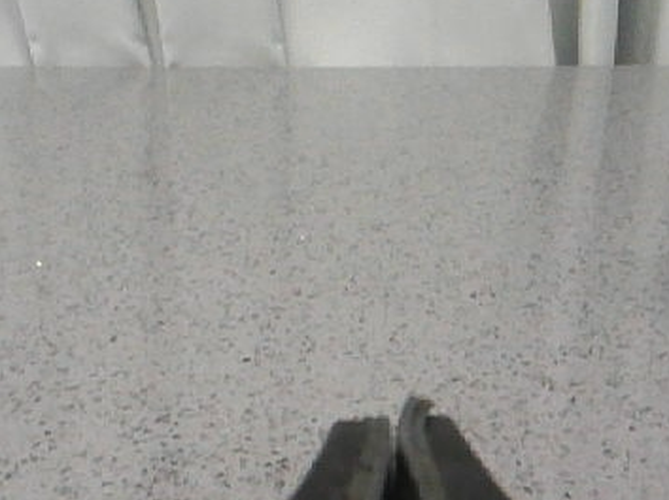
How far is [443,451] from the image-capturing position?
10.4 centimetres

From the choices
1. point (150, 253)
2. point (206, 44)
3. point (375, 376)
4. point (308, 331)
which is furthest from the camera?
point (206, 44)

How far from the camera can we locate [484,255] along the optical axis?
1.208 feet

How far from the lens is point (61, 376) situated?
296 mm

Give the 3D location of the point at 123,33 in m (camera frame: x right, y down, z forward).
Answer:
(-0.149, -0.154, 0.673)

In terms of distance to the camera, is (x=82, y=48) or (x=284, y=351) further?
(x=82, y=48)

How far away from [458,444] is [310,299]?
234 mm

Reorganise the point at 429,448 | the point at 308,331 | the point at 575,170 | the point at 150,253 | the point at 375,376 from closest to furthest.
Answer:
the point at 429,448 < the point at 375,376 < the point at 308,331 < the point at 150,253 < the point at 575,170

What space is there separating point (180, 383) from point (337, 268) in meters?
0.094

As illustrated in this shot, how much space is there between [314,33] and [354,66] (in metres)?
0.038

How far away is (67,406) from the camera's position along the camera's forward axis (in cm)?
28.0

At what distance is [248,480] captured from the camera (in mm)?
244

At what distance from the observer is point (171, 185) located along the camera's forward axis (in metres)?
0.456

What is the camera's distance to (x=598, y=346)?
300mm

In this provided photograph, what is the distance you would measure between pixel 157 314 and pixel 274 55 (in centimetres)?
38.1

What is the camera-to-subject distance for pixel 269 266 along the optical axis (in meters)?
0.366

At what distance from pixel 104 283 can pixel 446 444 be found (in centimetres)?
26.9

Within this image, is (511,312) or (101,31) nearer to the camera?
(511,312)

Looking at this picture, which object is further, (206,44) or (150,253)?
(206,44)

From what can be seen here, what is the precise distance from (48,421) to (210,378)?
0.048 m

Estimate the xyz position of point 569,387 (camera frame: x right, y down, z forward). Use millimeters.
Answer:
(72, 42, 279)

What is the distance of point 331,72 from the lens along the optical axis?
2.172 ft

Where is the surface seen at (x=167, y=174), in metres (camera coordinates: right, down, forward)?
(-0.083, -0.038, 0.471)
